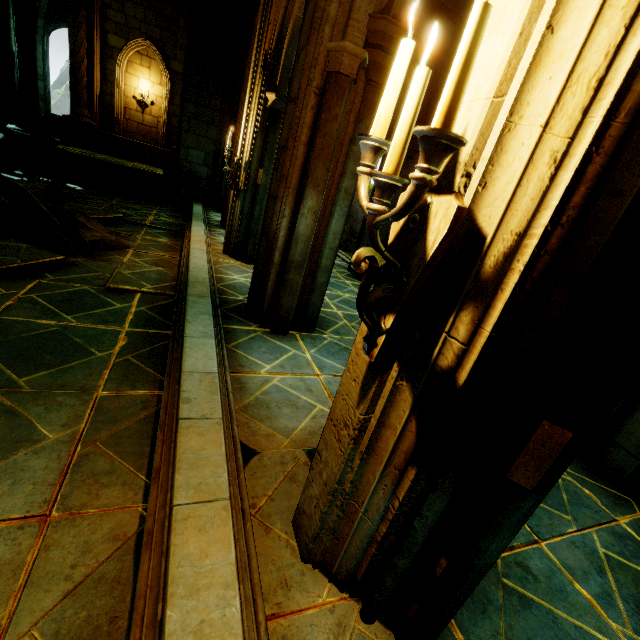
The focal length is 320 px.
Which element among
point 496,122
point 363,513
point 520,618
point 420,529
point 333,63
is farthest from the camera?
point 333,63

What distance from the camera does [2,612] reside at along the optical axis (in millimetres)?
1401

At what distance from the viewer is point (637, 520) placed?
2686 millimetres

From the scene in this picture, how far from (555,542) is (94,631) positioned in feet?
9.14

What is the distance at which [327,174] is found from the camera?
3328mm

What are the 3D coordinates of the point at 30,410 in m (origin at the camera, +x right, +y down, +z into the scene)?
(-2.12, 0.66, 2.34)

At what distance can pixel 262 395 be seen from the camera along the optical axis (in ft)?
9.37

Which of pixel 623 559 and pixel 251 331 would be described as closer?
pixel 623 559

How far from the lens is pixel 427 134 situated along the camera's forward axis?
2.47 ft

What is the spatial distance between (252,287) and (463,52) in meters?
3.77

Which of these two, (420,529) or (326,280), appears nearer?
(420,529)

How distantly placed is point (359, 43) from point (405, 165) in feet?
13.8

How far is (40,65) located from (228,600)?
32.8 m

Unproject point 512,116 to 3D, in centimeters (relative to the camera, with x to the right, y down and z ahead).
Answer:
(54, -57, 90)

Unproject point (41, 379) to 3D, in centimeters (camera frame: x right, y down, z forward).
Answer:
(-232, 50, 267)

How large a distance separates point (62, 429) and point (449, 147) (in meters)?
2.87

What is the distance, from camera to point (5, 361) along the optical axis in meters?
2.73

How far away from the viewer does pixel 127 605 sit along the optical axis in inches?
59.6

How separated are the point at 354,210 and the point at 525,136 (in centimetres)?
1507

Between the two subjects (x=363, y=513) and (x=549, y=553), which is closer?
(x=363, y=513)

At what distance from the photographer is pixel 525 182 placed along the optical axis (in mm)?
912

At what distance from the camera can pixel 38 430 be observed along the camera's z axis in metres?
2.21

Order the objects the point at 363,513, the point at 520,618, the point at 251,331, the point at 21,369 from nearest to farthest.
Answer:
the point at 363,513, the point at 520,618, the point at 21,369, the point at 251,331
